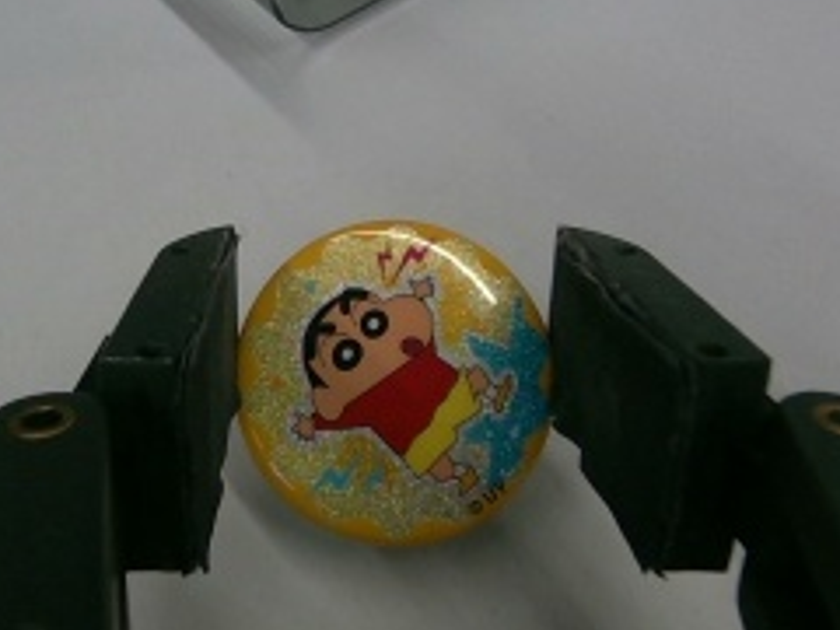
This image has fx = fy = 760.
Tell me the width of the round cartoon badge in the real world. Use centimeters.
4
distance camera the round cartoon badge
Use centimeters.
9
Camera distance of the cartoon boy? Use centimeters.
9
